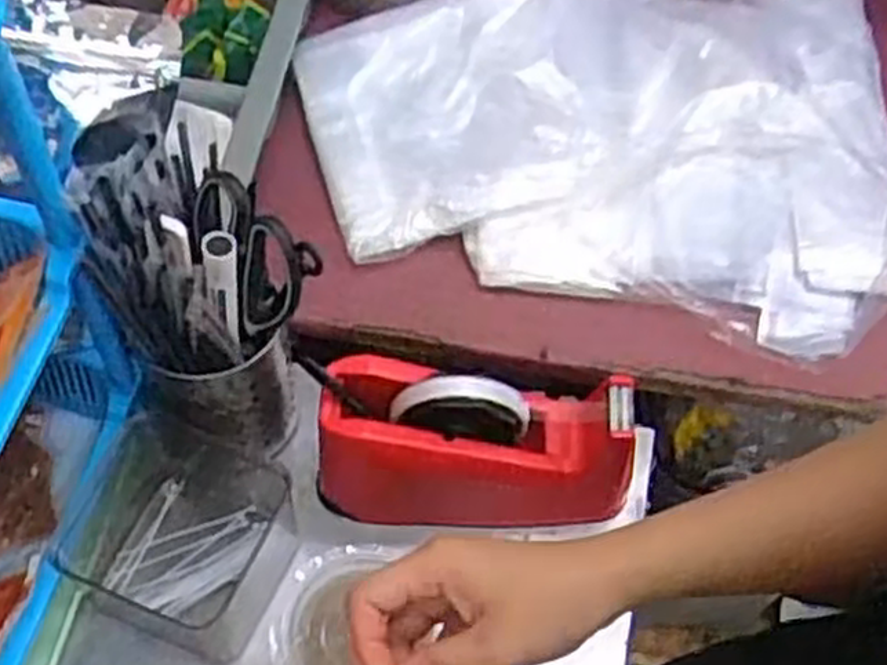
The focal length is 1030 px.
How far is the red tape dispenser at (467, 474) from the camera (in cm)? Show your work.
Edge pixels: (319, 436), (634, 460)
Physical size ≈ 20.0 cm
Size in pixels = sqrt((634 - 319)^2 + (460 - 436)^2) = 316 px
Depth = focal length * physical size / size in pixels = 1030 * 20.0 / 316 = 65.2 cm
